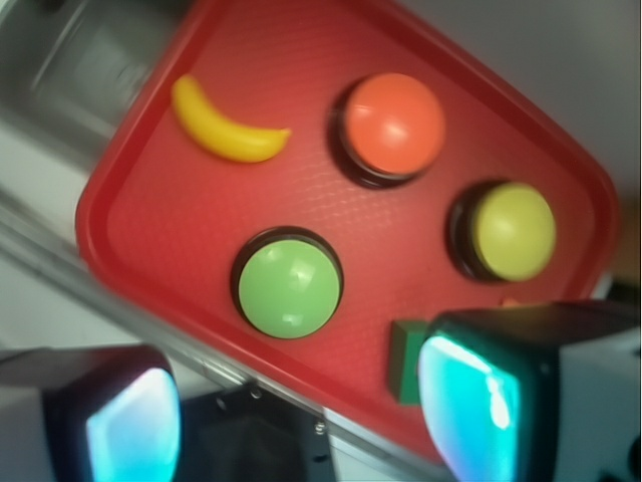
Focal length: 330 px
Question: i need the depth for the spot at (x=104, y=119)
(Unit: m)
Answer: 0.222 meters

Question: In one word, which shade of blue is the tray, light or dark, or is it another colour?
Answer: Red

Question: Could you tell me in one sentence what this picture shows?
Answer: A gripper hovers over a tray holding three round domed buttons, a toy banana and a partly hidden green block.

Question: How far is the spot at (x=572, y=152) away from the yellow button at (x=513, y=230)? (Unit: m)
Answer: 0.094 meters

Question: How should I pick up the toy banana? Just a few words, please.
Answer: Grip it across the middle.

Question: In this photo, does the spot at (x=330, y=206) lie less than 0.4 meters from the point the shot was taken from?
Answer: yep

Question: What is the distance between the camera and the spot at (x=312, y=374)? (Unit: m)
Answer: 0.239 meters

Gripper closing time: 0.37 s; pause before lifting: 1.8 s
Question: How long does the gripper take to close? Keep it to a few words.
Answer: 0.37 s

